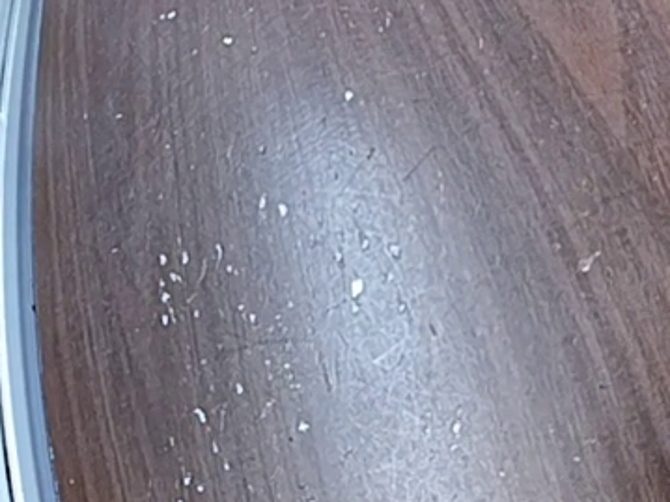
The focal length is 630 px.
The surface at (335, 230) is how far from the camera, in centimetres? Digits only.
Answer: 18.9
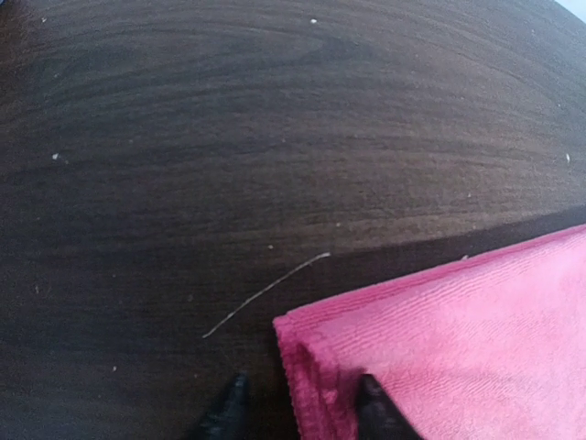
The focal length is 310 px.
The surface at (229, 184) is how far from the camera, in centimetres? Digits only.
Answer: 11.3
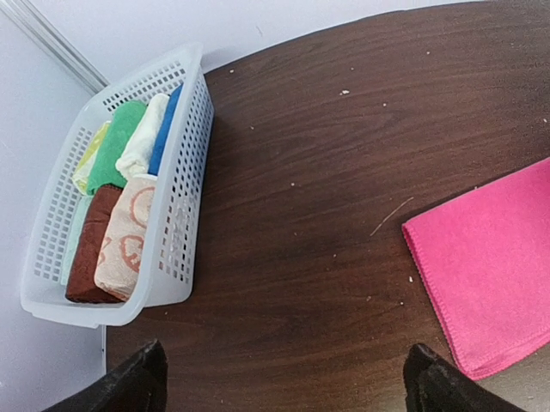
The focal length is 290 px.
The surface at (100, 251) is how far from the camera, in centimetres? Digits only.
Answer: 25.3
